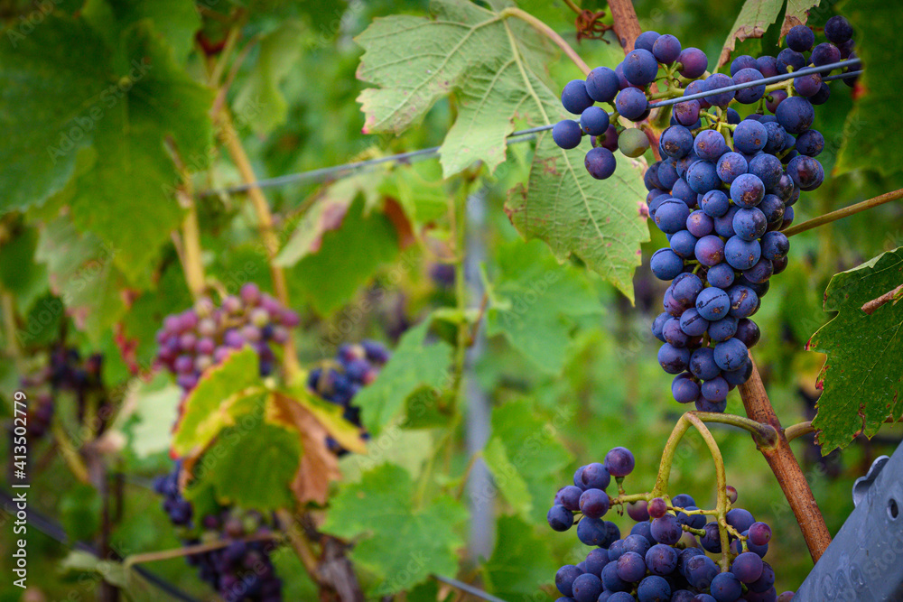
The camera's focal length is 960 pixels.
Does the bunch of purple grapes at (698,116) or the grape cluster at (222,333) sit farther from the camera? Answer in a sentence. Looking at the bunch of purple grapes at (698,116) and the grape cluster at (222,333), the one further back is the grape cluster.
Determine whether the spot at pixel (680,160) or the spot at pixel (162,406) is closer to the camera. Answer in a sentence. Between the spot at pixel (680,160) and the spot at pixel (162,406), the one more in the foreground is the spot at pixel (680,160).
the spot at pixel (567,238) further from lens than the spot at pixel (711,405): Yes
